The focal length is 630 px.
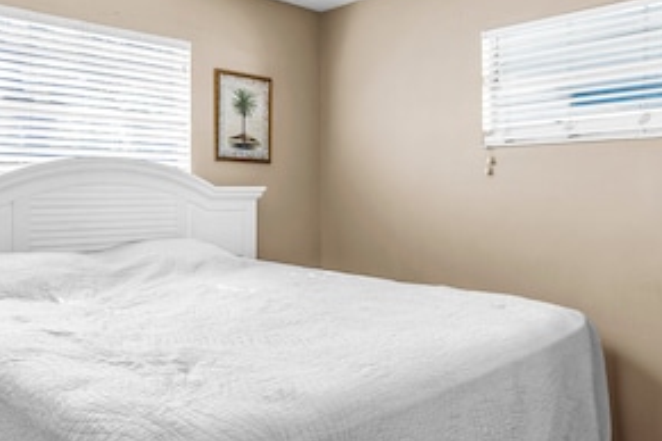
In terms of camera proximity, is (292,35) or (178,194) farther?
(292,35)

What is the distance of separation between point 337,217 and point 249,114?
903 millimetres

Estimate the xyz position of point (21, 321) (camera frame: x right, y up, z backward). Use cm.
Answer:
(-97, -31, -188)

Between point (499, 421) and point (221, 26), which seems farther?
point (221, 26)

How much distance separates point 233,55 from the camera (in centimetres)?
372

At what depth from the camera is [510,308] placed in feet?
7.26

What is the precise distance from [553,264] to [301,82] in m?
1.95

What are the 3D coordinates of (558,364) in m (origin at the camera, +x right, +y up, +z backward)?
(0.68, -0.44, -2.03)

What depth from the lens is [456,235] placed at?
139 inches

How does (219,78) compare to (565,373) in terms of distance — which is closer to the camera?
(565,373)

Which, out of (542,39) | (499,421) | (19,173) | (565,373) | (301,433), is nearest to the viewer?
(301,433)

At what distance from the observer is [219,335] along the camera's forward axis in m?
1.81

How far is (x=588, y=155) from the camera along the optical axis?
305 cm

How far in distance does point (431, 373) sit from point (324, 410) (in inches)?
15.1

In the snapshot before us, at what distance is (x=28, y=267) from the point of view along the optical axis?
2387 mm

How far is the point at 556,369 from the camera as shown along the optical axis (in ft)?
6.59

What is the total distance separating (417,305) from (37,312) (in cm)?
130

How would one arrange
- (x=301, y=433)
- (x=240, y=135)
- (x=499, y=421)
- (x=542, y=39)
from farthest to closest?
(x=240, y=135) > (x=542, y=39) > (x=499, y=421) > (x=301, y=433)

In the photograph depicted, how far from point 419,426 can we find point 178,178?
2224mm

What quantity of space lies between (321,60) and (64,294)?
2.53 meters

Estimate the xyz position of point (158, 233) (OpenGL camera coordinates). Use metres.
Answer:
(-0.92, -0.06, -3.22)

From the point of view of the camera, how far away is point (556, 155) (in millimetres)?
3148

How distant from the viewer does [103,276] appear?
256 cm
